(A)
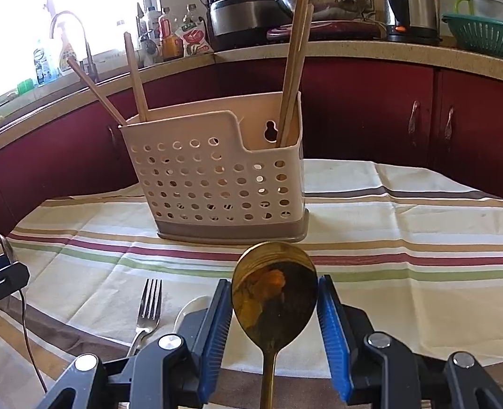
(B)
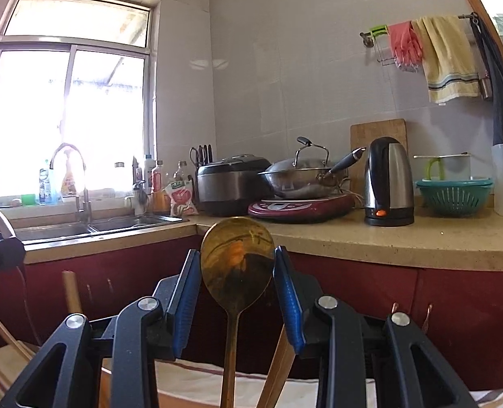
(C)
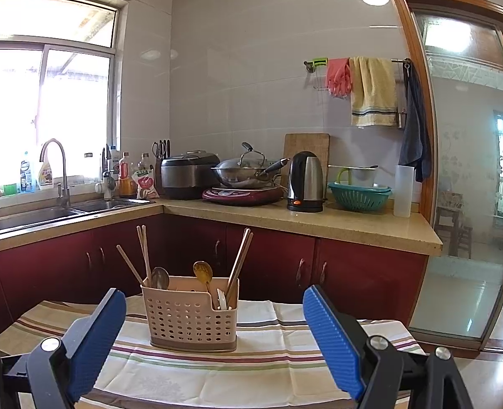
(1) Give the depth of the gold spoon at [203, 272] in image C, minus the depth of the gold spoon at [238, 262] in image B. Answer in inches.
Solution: 13.8 in.
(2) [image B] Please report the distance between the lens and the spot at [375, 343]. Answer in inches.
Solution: ~2.5 in.
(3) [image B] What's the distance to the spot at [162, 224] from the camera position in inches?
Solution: ~34.6 in.
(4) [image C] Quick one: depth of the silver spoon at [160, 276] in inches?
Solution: ~18.1 in.
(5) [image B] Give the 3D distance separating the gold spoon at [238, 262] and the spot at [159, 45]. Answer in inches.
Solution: ~67.1 in.
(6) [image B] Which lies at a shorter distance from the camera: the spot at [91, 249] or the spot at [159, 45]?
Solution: The spot at [91, 249].
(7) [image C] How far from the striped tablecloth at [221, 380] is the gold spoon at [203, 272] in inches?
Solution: ~8.2 in.
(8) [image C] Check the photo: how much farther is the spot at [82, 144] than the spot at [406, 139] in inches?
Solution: ~14.0 in.
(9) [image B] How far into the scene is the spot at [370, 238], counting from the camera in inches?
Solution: ~19.4 in.
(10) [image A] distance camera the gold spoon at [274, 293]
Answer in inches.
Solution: ~4.4 in.
